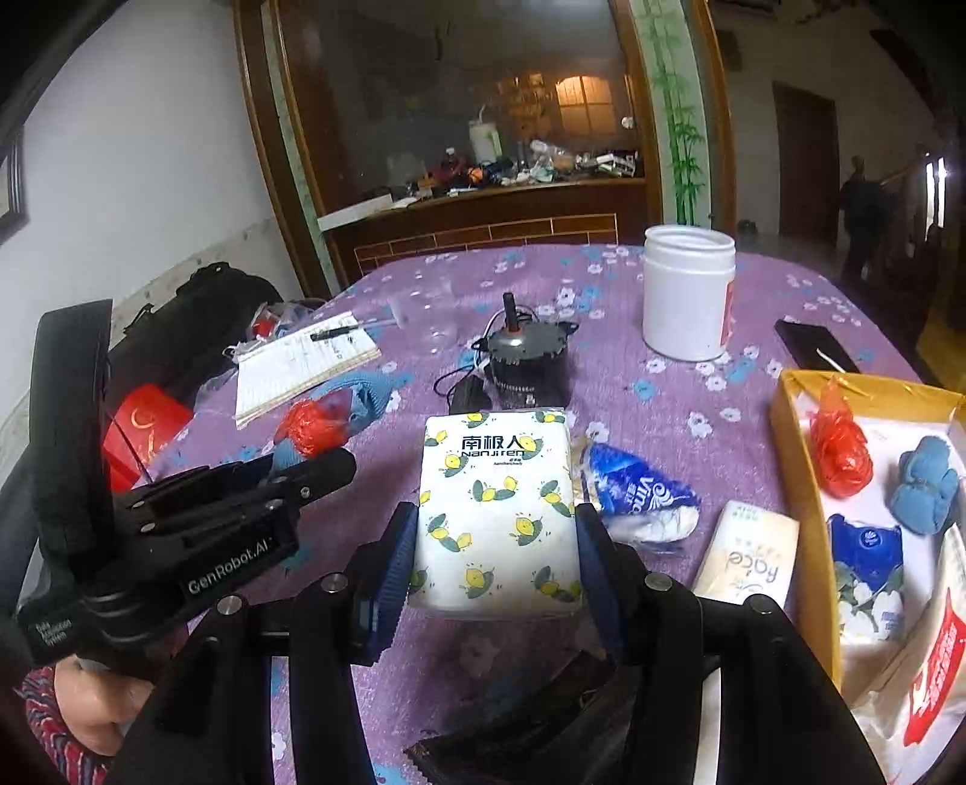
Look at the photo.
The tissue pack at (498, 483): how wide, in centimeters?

4.7 cm or so.

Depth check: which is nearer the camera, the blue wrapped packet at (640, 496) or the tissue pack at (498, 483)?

I'd say the tissue pack.

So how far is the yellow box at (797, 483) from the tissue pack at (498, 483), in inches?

It's about 6.8 in.

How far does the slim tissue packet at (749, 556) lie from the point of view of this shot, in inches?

I'd say 5.3 in.

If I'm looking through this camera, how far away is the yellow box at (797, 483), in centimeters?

About 15.3 cm.

